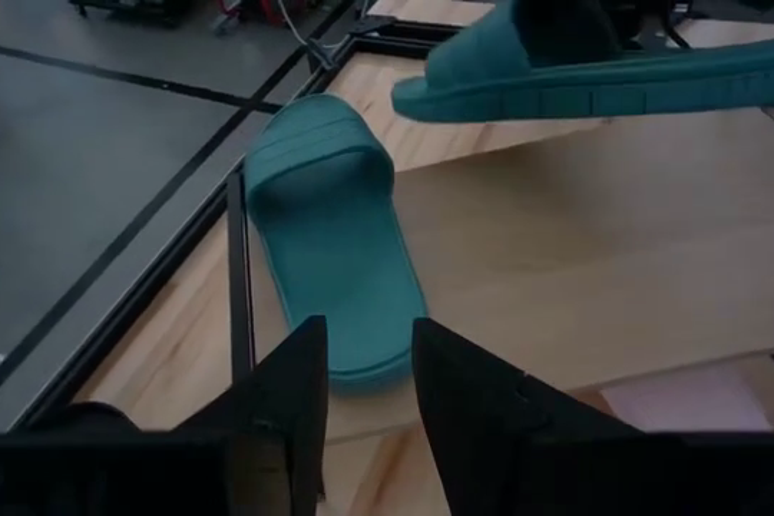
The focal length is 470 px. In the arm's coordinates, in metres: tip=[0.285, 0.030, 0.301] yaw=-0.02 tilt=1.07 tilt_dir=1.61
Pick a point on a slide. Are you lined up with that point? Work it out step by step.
Slide: pixel (598, 79)
Spot straight below the gripper: (386, 515)
Offset right in the image ≈ 0.126 m
Offset up in the image ≈ 0.171 m
Image right, in the arm's axes = (cos(yaw), sin(yaw)) = (cos(-0.02), sin(-0.02)) = (1.000, -0.020)
Image up, in the arm's axes = (-sin(yaw), cos(yaw)) = (0.020, 1.000)
Move = offset right * image right + offset up * image up = 0.126 * (1.000, -0.020) + 0.171 * (0.020, 1.000) = (0.129, 0.168) m
New position = tip + move = (0.285, 0.030) + (0.129, 0.168) = (0.414, 0.198) m
Length of the move = sqrt(0.129^2 + 0.168^2) = 0.212 m
Lined up (within 0.02 m)? 0.212 >= 0.02, so no
